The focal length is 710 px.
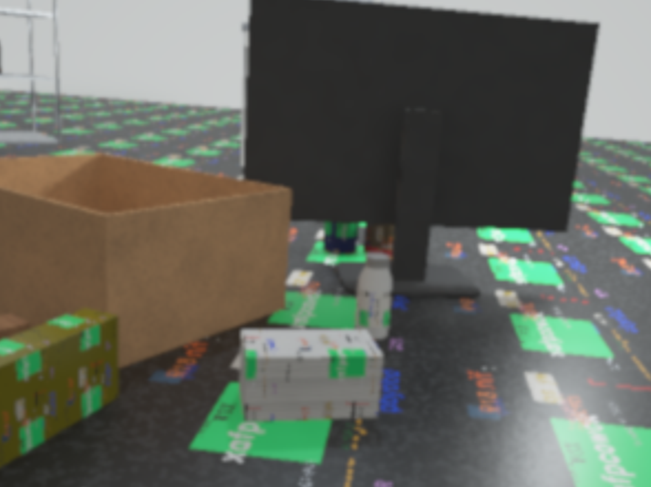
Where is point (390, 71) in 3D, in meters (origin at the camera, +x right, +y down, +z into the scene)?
(0.100, -0.260, 1.083)

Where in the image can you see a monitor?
(415, 122)

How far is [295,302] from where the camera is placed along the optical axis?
1.031 metres

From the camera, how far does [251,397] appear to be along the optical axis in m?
0.665

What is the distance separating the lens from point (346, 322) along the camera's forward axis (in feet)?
3.155

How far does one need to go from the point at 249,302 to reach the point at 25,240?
0.916 feet

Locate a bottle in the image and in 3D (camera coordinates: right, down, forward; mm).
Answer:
(375, 295), at (64, 66, 892)

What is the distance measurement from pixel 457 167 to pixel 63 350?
705 mm

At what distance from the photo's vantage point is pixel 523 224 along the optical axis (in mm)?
1166

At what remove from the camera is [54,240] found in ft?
2.562

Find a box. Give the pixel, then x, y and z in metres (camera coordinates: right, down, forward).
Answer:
(7, 399), at (-0.253, 0.125, 0.570)

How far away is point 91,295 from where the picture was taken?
75.7 centimetres

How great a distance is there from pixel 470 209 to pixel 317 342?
1.744 feet

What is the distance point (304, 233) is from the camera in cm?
147.1

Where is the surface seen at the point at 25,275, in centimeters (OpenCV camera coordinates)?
(-34.4, 3.7, 82.5)

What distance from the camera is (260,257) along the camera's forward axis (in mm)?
934
